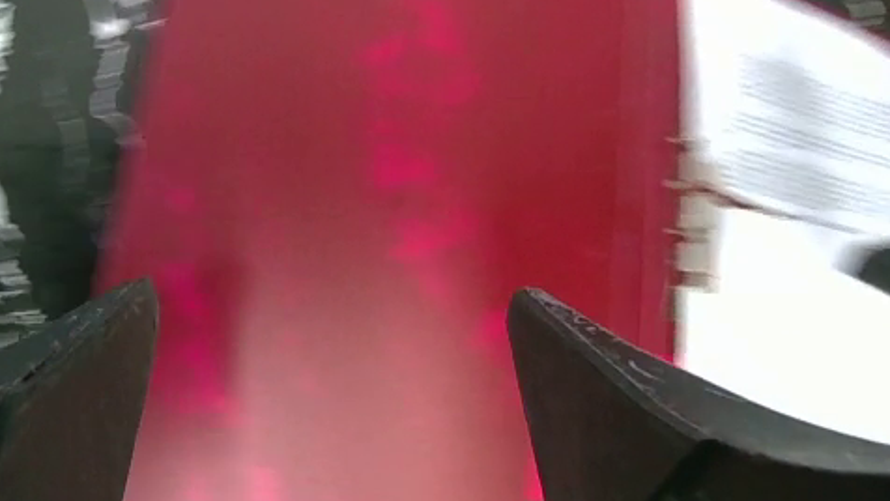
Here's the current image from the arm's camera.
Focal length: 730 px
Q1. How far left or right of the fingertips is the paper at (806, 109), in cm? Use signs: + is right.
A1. 27.1

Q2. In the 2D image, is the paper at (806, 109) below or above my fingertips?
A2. above

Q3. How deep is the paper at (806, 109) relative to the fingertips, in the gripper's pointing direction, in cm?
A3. 24.1

